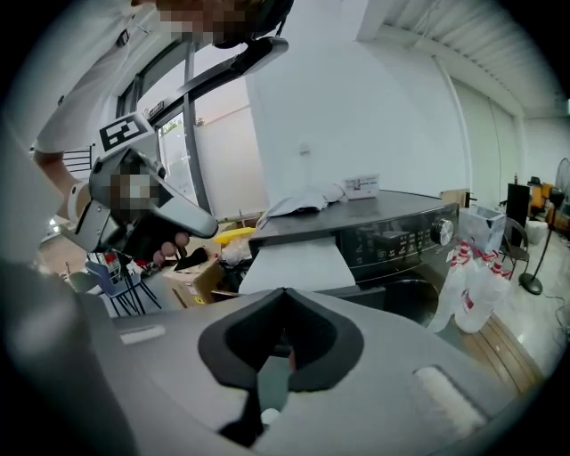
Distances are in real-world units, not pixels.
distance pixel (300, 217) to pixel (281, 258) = 18 centimetres
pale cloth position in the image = (303, 200)
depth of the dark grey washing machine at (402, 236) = 23 centimetres
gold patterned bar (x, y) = not in the image
